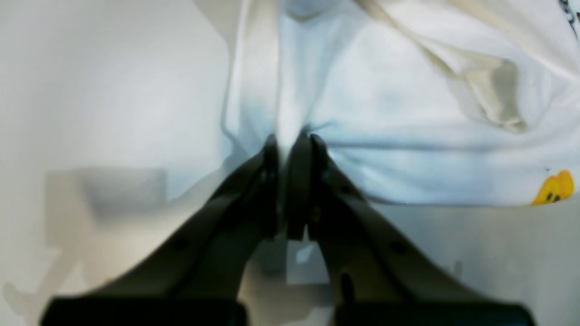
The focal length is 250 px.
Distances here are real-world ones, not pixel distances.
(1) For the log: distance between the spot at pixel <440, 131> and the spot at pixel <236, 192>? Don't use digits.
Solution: eleven centimetres
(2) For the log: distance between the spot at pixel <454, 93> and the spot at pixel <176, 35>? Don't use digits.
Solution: fourteen centimetres
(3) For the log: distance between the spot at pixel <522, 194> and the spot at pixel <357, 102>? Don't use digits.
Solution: eleven centimetres
